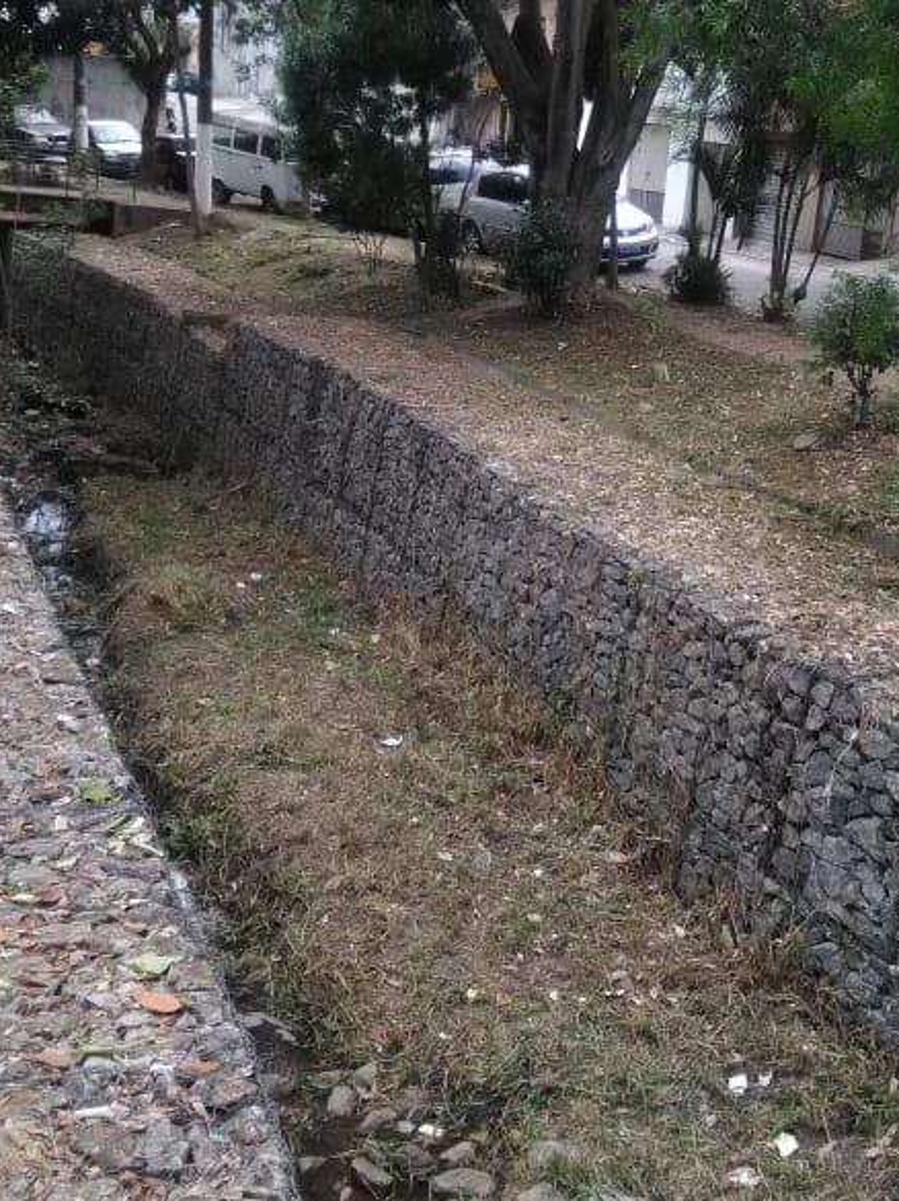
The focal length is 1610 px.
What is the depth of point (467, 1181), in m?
5.113
